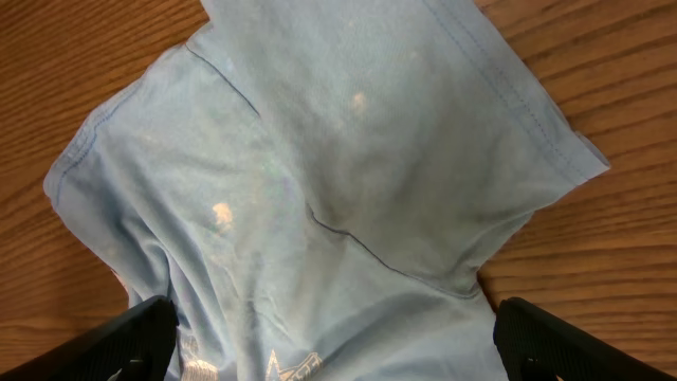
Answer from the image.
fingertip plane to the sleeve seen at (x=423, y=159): 9 cm
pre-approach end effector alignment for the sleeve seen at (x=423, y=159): Right 4 cm and up 1 cm
